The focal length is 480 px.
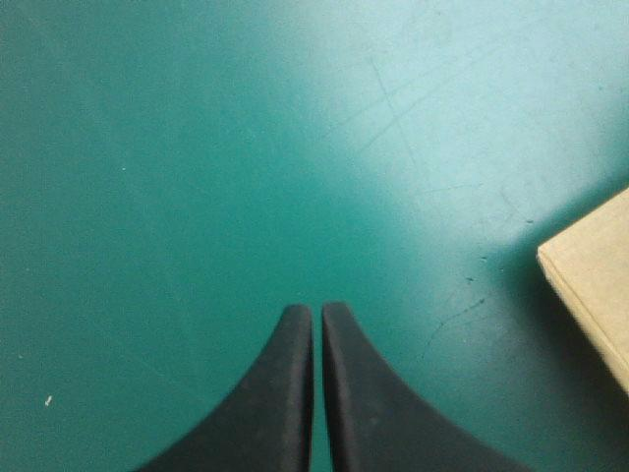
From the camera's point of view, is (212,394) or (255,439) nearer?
(255,439)

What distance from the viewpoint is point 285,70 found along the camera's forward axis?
0.274 meters

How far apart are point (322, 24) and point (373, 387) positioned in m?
0.232

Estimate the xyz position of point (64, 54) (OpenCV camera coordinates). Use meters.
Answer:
(-0.145, -0.093, 0.289)

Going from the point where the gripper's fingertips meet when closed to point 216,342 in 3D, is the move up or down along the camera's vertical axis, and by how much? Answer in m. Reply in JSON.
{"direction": "down", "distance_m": 0.045}

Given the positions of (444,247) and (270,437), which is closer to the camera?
(270,437)

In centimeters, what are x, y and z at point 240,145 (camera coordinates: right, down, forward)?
(-4.0, -3.8, 27.9)

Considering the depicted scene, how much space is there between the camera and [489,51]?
259 mm

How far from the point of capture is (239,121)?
0.913ft

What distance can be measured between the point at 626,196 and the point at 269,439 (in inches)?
10.03

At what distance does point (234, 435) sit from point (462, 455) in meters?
0.030

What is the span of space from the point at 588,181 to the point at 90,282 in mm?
286

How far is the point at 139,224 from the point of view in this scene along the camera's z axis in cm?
28.8

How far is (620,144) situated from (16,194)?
34.2 centimetres

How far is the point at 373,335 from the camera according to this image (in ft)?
0.902

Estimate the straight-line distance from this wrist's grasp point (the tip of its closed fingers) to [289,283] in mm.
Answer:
160

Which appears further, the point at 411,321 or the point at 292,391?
the point at 411,321

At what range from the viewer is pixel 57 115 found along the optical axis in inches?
11.47

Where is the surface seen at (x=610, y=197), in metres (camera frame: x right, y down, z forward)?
(0.156, -0.008, 0.256)

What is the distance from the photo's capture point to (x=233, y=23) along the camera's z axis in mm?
276

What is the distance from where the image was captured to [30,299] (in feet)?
0.982

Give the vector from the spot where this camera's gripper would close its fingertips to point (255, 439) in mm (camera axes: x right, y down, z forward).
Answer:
(-9, -1, -54)

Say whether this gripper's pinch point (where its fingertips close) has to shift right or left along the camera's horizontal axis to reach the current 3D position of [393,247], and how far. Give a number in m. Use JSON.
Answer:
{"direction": "right", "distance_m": 0.045}

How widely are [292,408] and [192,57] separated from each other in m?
0.246

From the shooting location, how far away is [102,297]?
294mm
